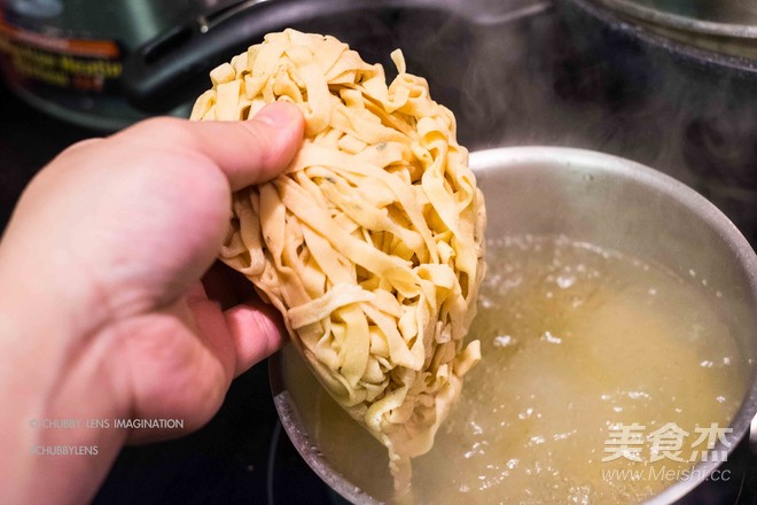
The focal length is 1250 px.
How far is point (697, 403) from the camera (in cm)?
44.7
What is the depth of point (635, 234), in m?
0.496
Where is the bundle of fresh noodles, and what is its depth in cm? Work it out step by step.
Position in the image: (360, 233)
Edges: (302, 33), (408, 484)
Apparent size = √((408 − 302)² + (484 − 33)²) = 463 px
Actual size ≈ 14.5 cm
Depth = focal length × actual size / apparent size = 1250 × 14.5 / 463 = 39.1 cm
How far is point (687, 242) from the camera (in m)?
0.471
